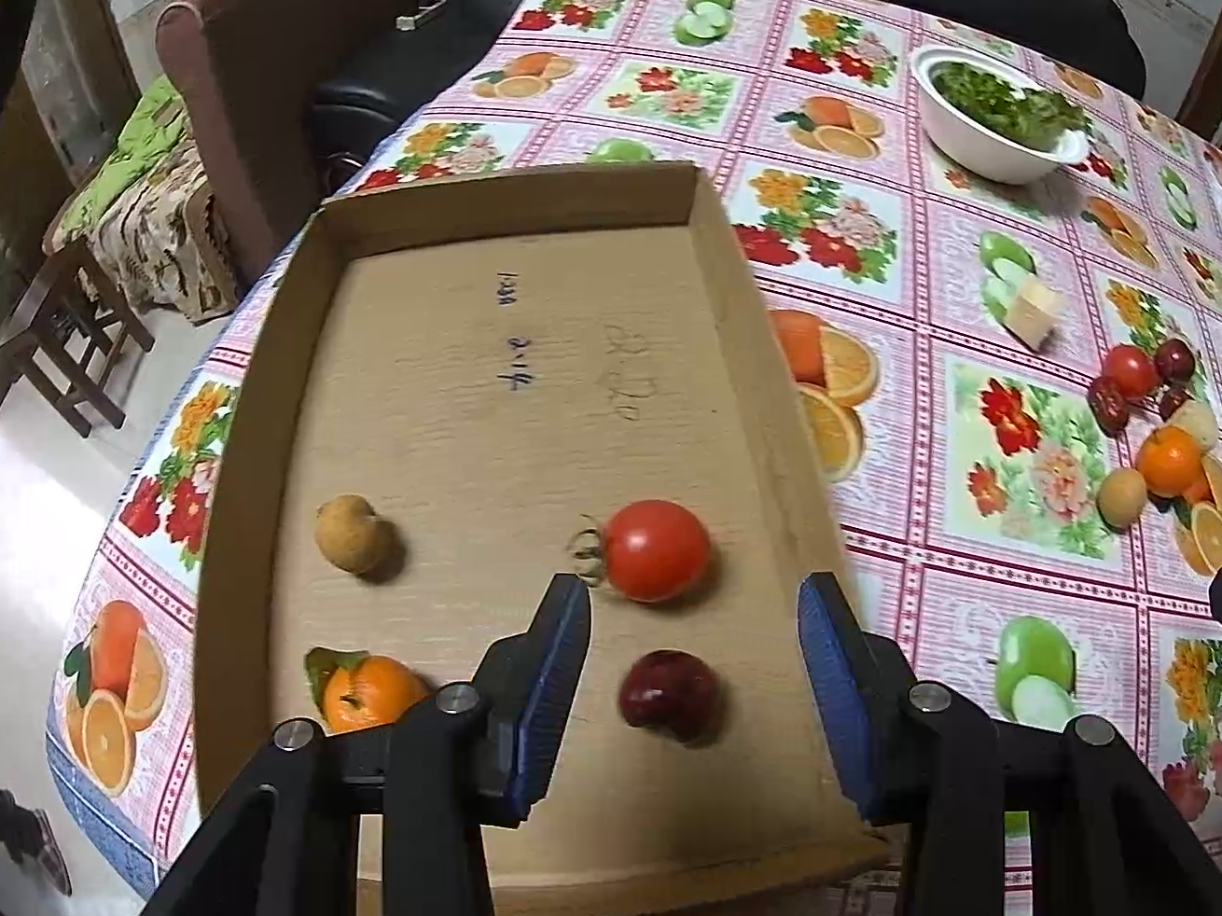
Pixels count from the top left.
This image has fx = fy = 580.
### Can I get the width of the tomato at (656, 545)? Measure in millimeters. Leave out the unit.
33

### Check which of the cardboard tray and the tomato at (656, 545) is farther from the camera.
cardboard tray

